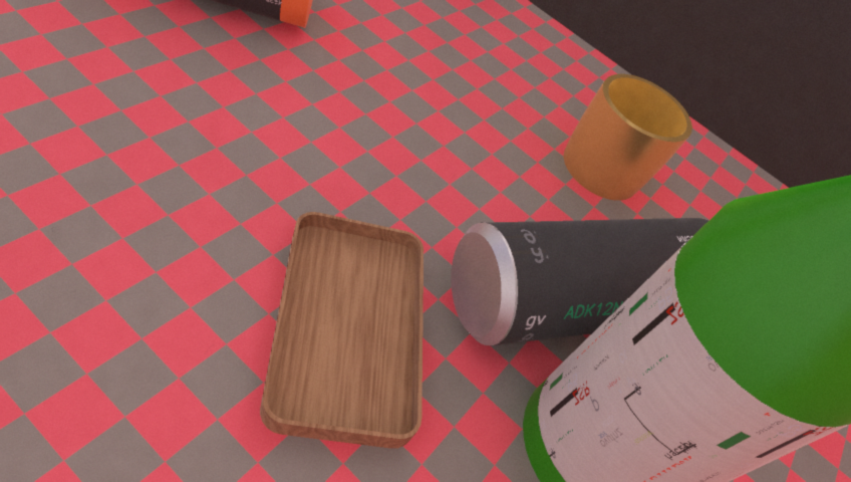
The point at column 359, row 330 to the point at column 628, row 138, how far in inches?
7.3
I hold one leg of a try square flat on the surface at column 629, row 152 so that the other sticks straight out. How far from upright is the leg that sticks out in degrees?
89
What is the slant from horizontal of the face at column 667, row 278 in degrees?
90
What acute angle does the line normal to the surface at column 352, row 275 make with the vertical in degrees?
0
